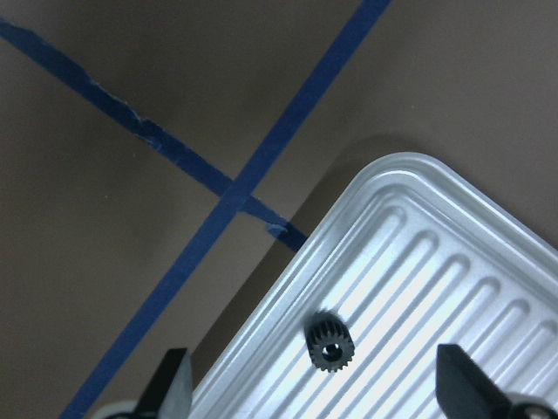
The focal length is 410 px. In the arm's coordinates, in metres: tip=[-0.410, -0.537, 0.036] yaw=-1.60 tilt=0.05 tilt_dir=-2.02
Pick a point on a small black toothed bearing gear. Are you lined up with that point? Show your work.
Small black toothed bearing gear: at (330, 344)
Going straight down, the gripper lands at: (302, 319)
Offset right in the picture ≈ 0.011 m
Offset up in the picture ≈ -0.006 m
Picture right, in the arm's axes = (cos(yaw), sin(yaw)) = (cos(-1.60), sin(-1.60)) = (-0.029, -1.000)
Picture up, in the arm's axes = (-sin(yaw), cos(yaw)) = (1.000, -0.029)
Move = offset right × picture right + offset up × picture up = 0.011 × (-0.029, -1.000) + (-0.006) × (1.000, -0.029) = (-0.006, -0.011) m
Goal = tip + move = (-0.410, -0.537) + (-0.006, -0.011) = (-0.416, -0.548) m
Length of the move = √((-0.006)² + (-0.011)²) = 0.013 m
Lined up (within 0.02 m)? 0.013 < 0.02, so yes
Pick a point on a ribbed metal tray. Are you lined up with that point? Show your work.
Ribbed metal tray: at (421, 264)
Going straight down, the gripper lands at: (302, 319)
Offset right in the picture ≈ 0.057 m
Offset up in the picture ≈ 0.027 m
Picture right, in the arm's axes = (cos(yaw), sin(yaw)) = (cos(-1.60), sin(-1.60)) = (-0.029, -1.000)
Picture up, in the arm's axes = (-sin(yaw), cos(yaw)) = (1.000, -0.029)
Move = offset right × picture right + offset up × picture up = 0.057 × (-0.029, -1.000) + 0.027 × (1.000, -0.029) = (0.025, -0.058) m
Goal = tip + move = (-0.410, -0.537) + (0.025, -0.058) = (-0.385, -0.595) m
Length of the move = √(0.025² + (-0.058)²) = 0.063 m
Lined up (within 0.02 m)? 0.063 ≥ 0.02, so no
